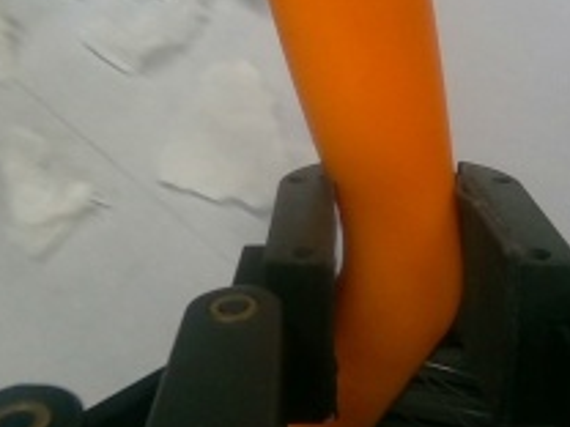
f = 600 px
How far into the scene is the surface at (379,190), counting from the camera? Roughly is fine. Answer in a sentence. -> Its depth is about 9 centimeters.
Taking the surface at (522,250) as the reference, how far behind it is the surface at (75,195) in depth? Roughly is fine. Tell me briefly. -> Close to 17 centimeters.
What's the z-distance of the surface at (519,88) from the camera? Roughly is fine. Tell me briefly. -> Estimated at 20 centimeters.
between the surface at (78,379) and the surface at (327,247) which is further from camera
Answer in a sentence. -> The surface at (78,379) sits farther back.
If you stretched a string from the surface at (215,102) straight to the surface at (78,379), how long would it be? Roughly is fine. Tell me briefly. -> Roughly 11 centimeters.
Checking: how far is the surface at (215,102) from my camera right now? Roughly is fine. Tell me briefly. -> 23 centimeters.
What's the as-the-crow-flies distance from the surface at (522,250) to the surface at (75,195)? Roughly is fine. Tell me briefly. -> approx 20 centimeters
